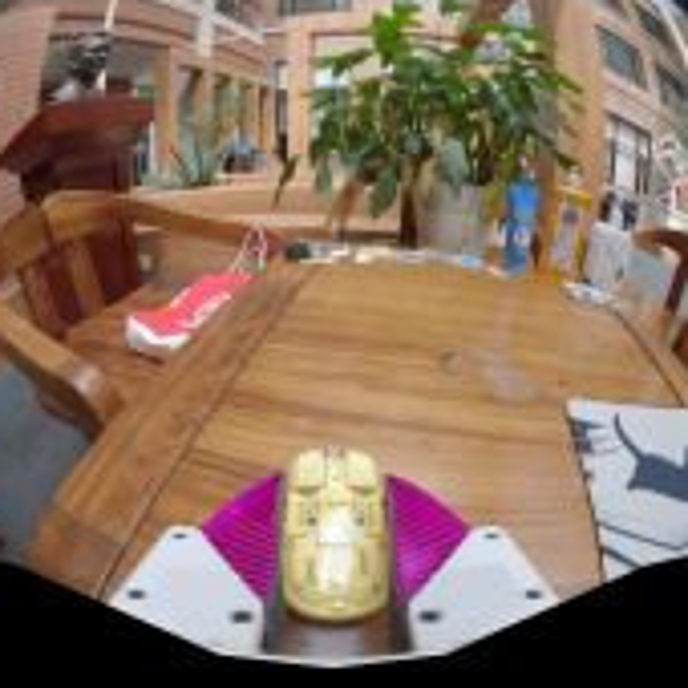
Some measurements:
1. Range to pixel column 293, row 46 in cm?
341.0 cm from the camera.
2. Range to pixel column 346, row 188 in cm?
108.8 cm from the camera.
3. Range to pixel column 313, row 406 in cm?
28.4 cm from the camera.
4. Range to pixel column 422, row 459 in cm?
23.9 cm from the camera.
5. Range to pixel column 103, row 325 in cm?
74.9 cm from the camera.
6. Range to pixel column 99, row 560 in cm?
14.4 cm from the camera.
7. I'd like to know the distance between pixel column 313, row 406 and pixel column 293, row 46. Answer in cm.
Roughly 514.6 cm.
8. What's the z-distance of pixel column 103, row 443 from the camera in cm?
The camera is 22.8 cm from pixel column 103, row 443.
